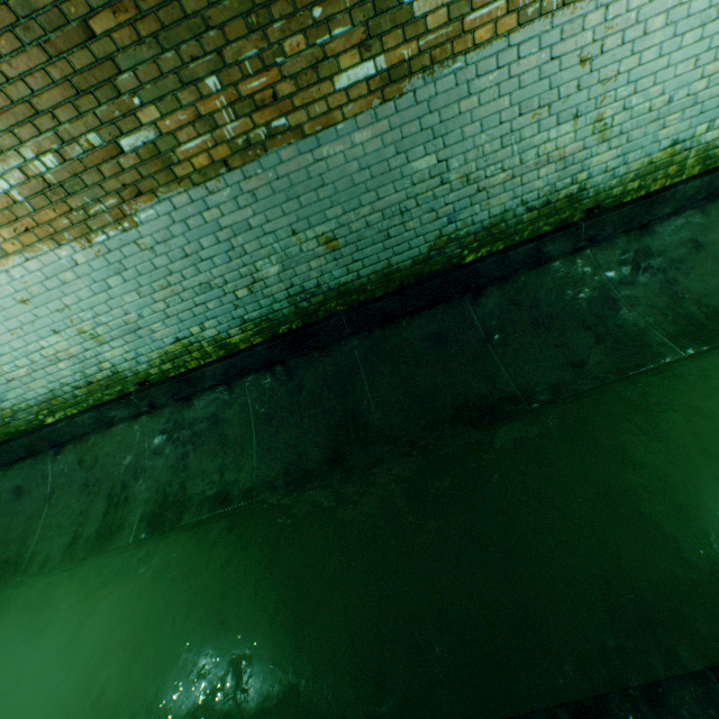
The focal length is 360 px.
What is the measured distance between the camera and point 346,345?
12.4ft

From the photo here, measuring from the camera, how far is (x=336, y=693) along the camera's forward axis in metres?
2.18

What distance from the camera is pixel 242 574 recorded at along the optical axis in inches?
114

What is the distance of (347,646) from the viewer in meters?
2.33

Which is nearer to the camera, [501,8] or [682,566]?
[682,566]

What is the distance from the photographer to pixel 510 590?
2254mm

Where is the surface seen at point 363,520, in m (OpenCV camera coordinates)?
(0.03, 1.29, 2.88)

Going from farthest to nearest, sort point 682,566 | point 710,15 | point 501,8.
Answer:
1. point 710,15
2. point 501,8
3. point 682,566

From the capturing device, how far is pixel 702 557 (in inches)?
81.4

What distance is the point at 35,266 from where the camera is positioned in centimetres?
303

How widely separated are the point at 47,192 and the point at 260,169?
1574mm

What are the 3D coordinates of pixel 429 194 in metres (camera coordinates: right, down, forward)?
(0.62, -1.45, 3.16)

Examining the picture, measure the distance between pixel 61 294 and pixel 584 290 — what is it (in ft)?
15.8

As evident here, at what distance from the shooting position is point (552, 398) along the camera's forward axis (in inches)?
116

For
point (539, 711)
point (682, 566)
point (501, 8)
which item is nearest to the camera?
point (539, 711)

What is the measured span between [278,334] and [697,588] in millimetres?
3664

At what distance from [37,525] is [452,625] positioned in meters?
4.32

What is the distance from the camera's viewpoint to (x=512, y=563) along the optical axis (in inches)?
92.5

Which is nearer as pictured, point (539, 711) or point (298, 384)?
point (539, 711)

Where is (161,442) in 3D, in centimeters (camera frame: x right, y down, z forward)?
(-216, 90, 392)

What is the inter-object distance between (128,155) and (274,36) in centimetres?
132

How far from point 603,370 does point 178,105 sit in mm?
3772

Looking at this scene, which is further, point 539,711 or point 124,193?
point 124,193
